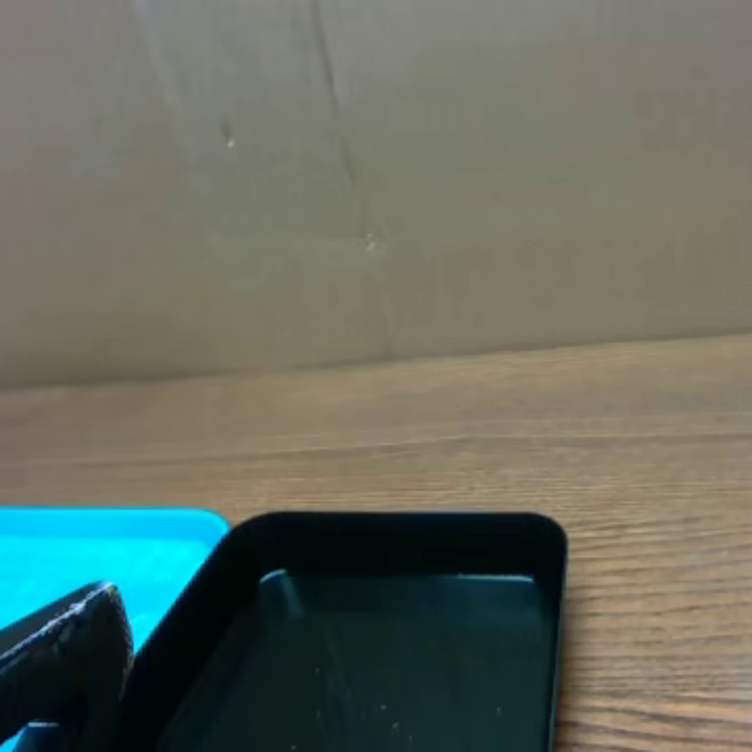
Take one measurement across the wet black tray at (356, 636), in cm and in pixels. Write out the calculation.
Physical size ≈ 18.8 cm
Edges: (155, 632), (558, 632)
Size in pixels = 558 − 155 = 403 px
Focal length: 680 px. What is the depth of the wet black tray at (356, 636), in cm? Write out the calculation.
Depth = focal length × physical size / size in pixels = 680 × 18.8 / 403 = 31.7 cm
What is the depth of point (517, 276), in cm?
60.5
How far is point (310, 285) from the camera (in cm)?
63.5
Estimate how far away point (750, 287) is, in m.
0.581
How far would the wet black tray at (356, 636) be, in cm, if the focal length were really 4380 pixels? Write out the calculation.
Depth = focal length × physical size / size in pixels = 4380 × 18.8 / 403 = 204.3 cm
